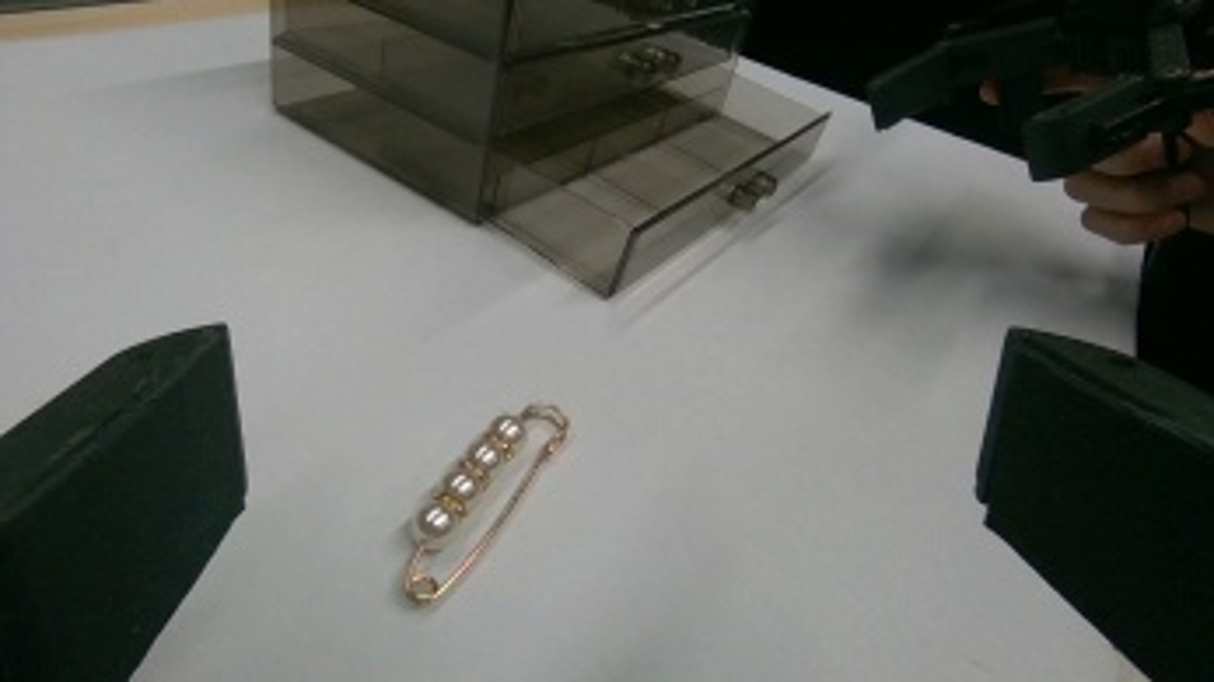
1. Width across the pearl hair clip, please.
about 2.0 centimetres
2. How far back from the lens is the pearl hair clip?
about 19.9 centimetres
